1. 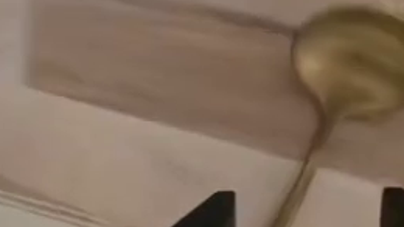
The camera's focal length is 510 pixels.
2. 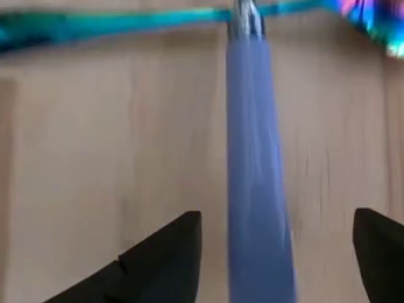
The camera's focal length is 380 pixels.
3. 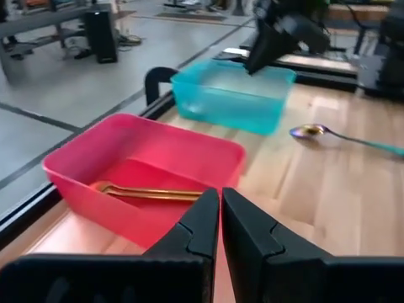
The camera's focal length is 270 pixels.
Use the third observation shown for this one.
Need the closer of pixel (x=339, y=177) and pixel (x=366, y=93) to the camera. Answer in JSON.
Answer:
{"estimate": "pixel (x=339, y=177)"}
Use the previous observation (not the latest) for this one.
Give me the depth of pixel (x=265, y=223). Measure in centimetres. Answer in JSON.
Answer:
{"estimate_cm": 10.1}
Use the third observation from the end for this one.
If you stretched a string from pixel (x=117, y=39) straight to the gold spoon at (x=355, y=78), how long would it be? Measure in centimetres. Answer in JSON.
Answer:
{"estimate_cm": 7.3}
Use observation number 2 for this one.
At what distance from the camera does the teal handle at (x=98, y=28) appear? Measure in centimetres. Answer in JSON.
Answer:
{"estimate_cm": 13.1}
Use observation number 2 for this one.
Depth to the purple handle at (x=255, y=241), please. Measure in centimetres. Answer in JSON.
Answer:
{"estimate_cm": 10.0}
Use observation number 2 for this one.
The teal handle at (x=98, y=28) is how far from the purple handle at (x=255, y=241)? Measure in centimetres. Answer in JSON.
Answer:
{"estimate_cm": 8.7}
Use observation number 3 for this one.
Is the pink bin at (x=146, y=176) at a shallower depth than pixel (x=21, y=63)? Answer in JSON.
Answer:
{"estimate": true}
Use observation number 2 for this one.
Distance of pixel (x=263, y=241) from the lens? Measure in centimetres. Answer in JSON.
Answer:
{"estimate_cm": 10.0}
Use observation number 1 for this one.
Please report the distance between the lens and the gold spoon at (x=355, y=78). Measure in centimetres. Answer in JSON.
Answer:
{"estimate_cm": 14.8}
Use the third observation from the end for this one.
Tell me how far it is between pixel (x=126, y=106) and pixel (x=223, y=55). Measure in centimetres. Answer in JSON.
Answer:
{"estimate_cm": 3.7}
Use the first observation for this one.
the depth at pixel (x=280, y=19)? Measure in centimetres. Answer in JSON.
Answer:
{"estimate_cm": 14.7}
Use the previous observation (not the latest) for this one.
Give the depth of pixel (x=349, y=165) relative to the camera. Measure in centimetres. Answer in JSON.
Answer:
{"estimate_cm": 12.1}
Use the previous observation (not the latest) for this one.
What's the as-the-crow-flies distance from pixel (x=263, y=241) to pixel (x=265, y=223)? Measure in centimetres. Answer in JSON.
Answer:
{"estimate_cm": 0.5}
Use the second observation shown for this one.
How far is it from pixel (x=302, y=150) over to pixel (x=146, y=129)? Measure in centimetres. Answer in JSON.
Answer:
{"estimate_cm": 5.3}
